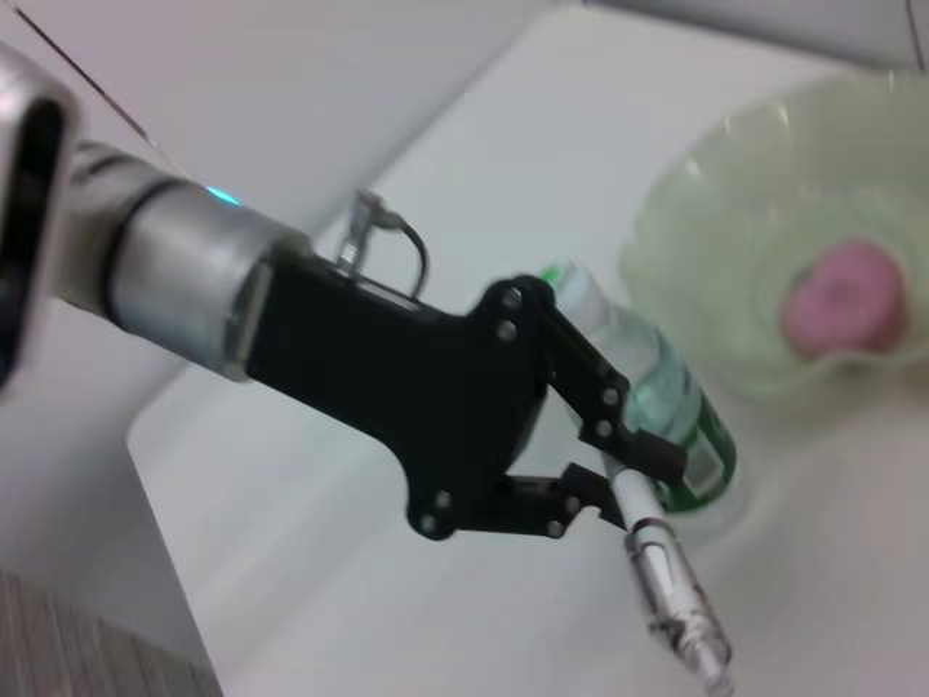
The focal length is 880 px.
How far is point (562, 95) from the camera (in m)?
0.781
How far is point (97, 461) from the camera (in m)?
0.873
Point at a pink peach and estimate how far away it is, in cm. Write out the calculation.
Position in the image: (855, 296)
Edge pixels: (828, 250), (854, 354)
Apparent span = sqrt((854 - 828)^2 + (354 - 250)^2) = 107 px
Actual span ≈ 5.7 cm
Depth = focal length * actual span / apparent span = 880 * 5.7 / 107 = 46.9 cm
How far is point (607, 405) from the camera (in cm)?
27.6
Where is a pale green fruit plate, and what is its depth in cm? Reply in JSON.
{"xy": [727, 275], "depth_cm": 55.7}
